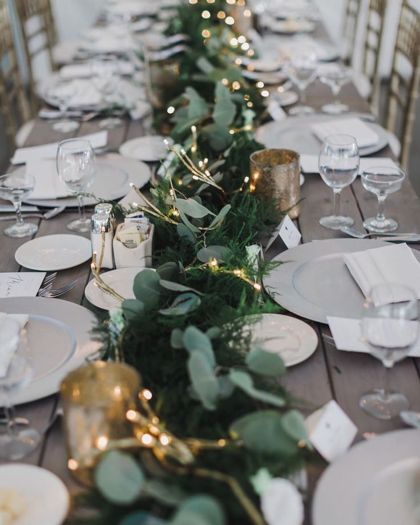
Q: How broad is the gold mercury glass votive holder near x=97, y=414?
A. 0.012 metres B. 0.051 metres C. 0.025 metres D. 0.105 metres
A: D. 0.105 metres
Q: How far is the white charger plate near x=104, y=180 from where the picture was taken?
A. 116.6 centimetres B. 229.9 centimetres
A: B. 229.9 centimetres
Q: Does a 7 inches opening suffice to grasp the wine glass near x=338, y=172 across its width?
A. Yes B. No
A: A. Yes
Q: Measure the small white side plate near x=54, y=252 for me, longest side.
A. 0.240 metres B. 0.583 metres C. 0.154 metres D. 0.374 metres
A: C. 0.154 metres
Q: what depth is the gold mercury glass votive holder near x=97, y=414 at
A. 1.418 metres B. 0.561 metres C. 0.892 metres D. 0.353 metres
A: A. 1.418 metres
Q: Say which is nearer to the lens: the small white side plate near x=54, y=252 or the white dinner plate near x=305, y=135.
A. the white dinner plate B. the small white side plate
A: B. the small white side plate
